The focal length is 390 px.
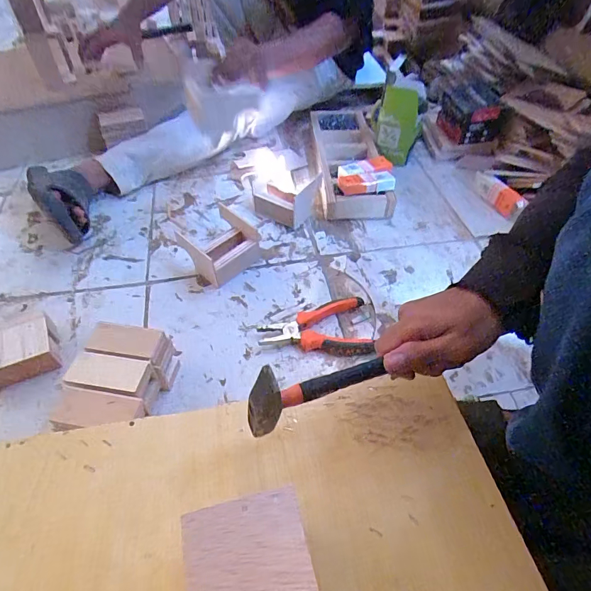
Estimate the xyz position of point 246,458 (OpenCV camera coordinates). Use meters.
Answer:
(-0.044, 0.146, 0.353)

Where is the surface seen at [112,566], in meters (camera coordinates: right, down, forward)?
(-0.140, 0.208, 0.302)

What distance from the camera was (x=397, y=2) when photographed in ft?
4.440

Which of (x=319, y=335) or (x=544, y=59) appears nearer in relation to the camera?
(x=319, y=335)

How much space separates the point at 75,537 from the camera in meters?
0.316

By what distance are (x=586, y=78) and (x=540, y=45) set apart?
0.442ft

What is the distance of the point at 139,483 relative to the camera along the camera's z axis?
13.30 inches

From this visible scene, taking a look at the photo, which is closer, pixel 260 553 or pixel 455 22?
pixel 260 553

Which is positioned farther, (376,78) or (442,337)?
(376,78)

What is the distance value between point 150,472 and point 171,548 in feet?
0.208

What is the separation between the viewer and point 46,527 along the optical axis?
0.321 meters

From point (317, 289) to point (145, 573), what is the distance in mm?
443

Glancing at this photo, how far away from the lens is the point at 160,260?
698mm

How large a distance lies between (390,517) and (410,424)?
0.084m

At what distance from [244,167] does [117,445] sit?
2.149 feet

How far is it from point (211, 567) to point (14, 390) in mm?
466

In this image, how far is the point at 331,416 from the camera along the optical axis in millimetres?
381

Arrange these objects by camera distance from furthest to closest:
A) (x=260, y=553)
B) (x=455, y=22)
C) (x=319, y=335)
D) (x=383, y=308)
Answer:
(x=455, y=22) > (x=383, y=308) > (x=319, y=335) > (x=260, y=553)

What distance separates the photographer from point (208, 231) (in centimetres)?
73.7

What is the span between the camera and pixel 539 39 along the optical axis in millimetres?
880

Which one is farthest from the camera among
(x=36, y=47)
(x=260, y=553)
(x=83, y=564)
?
(x=36, y=47)

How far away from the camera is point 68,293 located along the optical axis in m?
0.650

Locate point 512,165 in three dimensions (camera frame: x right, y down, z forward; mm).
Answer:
(456, -274, 825)
